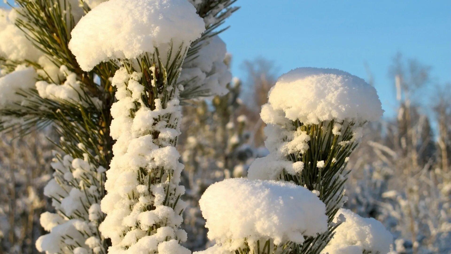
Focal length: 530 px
From the image, estimate how long the snow cap near [260, 211] really is. 0.084 metres
Which of the snow-covered pine branch near [74, 207] and the snow cap near [260, 211] is at the greater distance from the camera? the snow-covered pine branch
From this photo, how wide is the snow-covered pine branch near [74, 207]? 0.060 metres
